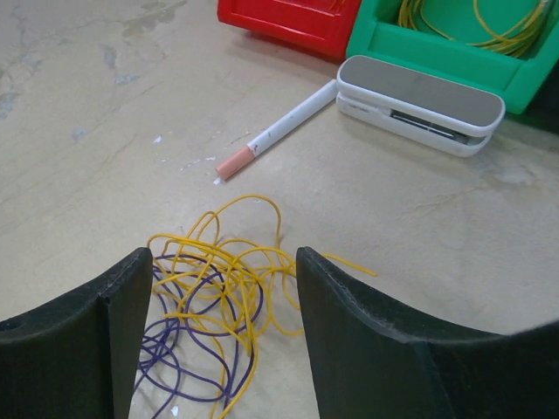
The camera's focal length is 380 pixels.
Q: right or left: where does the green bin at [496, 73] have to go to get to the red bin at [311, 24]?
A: left
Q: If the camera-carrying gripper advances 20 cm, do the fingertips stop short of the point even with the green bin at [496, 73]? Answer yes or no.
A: no
